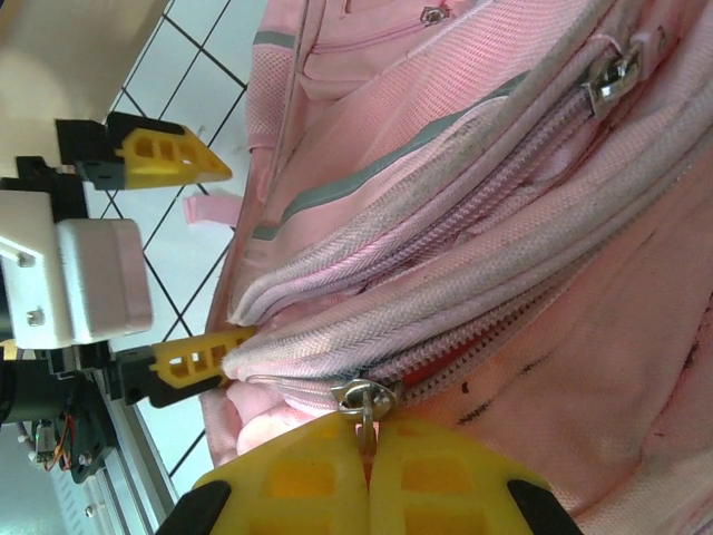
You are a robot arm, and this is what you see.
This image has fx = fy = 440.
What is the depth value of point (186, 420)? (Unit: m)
0.383m.
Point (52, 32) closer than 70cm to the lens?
Yep.
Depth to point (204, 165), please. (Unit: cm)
24.4cm.
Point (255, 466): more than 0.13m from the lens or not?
Nope.
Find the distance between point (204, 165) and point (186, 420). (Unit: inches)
9.6in.
